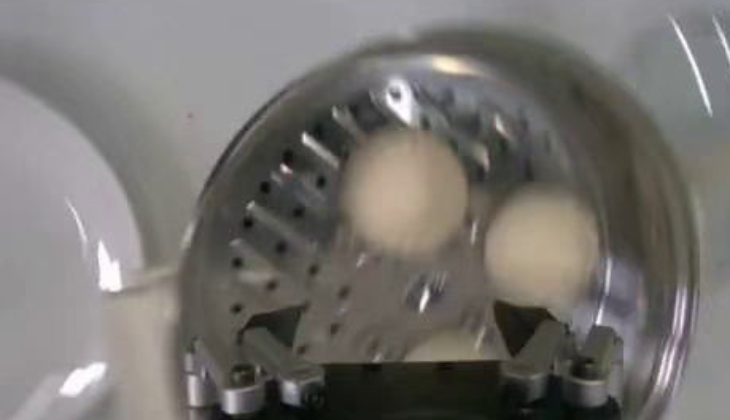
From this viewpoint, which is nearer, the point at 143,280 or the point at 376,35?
the point at 143,280

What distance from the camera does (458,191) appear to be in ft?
0.984

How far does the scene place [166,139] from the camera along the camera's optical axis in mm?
434

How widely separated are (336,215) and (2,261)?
0.284 m

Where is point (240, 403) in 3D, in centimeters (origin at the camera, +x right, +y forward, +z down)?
(-3.4, 14.5, 5.3)

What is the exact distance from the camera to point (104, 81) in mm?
417

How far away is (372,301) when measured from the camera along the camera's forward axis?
13.27 inches

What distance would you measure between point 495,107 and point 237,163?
0.540 feet

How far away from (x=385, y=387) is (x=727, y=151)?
57.2cm

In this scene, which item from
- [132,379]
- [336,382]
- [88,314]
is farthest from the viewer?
[88,314]

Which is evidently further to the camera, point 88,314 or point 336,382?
point 88,314

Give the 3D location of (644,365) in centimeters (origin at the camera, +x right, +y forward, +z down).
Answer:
(17.9, 32.8, 9.9)

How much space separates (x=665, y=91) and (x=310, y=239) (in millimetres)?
422

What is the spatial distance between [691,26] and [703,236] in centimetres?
22.8

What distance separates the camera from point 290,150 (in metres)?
0.311

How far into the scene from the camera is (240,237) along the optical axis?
314mm

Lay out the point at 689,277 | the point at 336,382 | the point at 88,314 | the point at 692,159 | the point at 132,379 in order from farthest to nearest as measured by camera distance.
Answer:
1. the point at 692,159
2. the point at 88,314
3. the point at 689,277
4. the point at 132,379
5. the point at 336,382

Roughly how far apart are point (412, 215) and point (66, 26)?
1.033 feet

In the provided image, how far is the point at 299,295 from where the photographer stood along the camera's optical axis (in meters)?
0.328

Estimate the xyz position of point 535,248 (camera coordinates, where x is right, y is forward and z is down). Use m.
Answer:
(0.102, 0.310, 0.023)

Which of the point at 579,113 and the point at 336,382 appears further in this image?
the point at 579,113

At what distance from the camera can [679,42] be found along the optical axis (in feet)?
1.705

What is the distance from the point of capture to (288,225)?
31.9 cm
